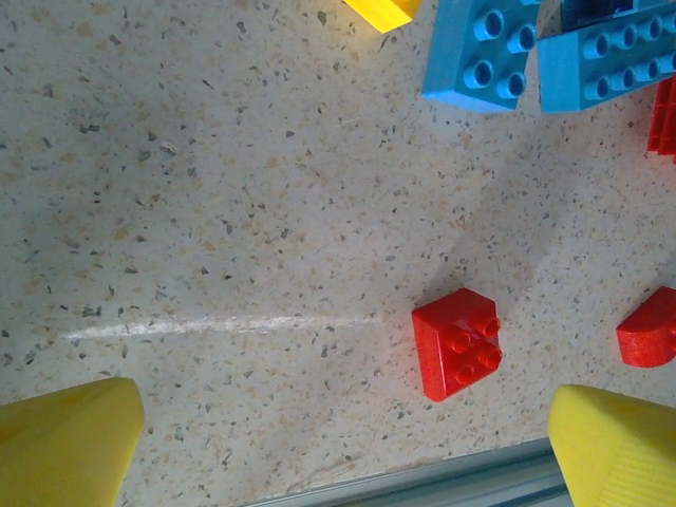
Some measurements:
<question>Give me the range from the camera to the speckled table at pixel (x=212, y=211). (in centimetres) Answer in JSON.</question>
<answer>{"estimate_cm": 13.8}</answer>
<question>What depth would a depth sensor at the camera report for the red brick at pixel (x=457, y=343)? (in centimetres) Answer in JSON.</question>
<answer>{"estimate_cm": 16.9}</answer>
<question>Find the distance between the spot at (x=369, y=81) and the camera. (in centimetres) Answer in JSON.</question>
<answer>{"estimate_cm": 14.9}</answer>
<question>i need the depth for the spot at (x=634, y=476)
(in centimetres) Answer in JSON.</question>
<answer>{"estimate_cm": 6.7}</answer>
